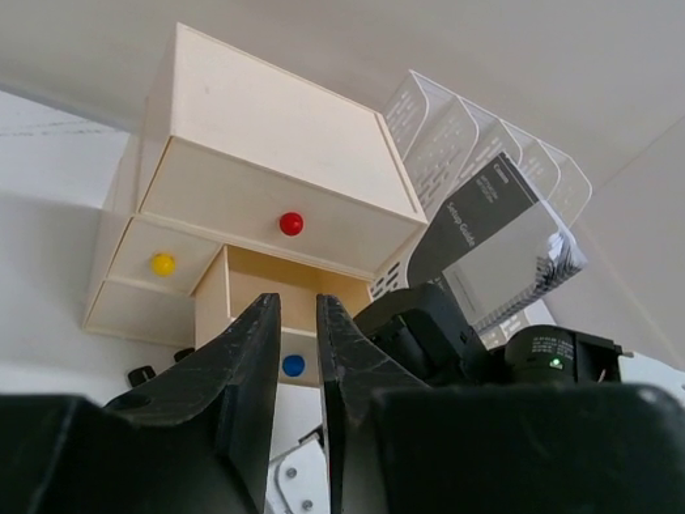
To get the red knob at [292, 221] to the drawer box at [249, 143], which way does it have to go in the frame: down or up? up
From the small blue knob at [292, 364], in which camera directions and by how much does the drawer box at [249, 143] lie? Left/right, up/down, forward/back please. Measure in cm. Use signs: + is left and up and forward. [3.0, 17.3, -4.6]
From the red knob at [292, 221], is the gripper toward the right or left edge of the image? right
Would moving the gripper ahead by 30 centimeters leave its fingertips short of the red knob at [292, 221]? Reply YES or NO. NO
